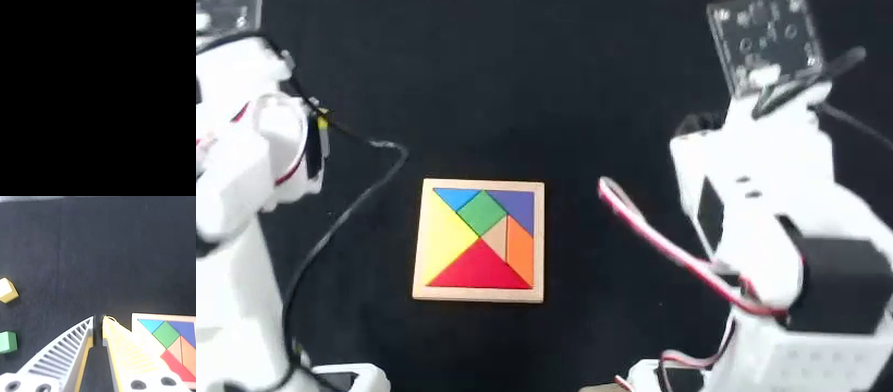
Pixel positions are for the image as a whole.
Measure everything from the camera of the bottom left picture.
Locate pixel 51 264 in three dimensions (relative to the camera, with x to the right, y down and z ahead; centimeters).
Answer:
(-10.1, -6.5, 40.8)

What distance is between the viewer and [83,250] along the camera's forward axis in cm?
41.3

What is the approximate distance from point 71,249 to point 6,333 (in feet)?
0.70

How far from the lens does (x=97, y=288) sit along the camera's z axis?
37.9 centimetres

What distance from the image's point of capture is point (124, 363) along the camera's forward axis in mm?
86

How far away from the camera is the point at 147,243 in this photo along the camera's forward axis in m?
0.41

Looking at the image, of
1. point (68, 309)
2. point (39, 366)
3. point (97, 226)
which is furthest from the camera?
point (97, 226)

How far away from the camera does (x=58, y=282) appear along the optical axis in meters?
0.39

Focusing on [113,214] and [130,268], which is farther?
[113,214]

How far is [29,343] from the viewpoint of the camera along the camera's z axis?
1.160ft

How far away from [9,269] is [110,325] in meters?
0.36

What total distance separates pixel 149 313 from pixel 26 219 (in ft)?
1.19

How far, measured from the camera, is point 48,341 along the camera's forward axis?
35.2 cm

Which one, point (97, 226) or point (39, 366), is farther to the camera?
point (97, 226)

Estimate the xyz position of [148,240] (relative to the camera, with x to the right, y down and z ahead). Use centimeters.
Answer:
(11.3, -12.0, 41.0)

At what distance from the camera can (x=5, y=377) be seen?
0.242 ft

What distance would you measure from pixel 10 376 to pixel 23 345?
305 millimetres
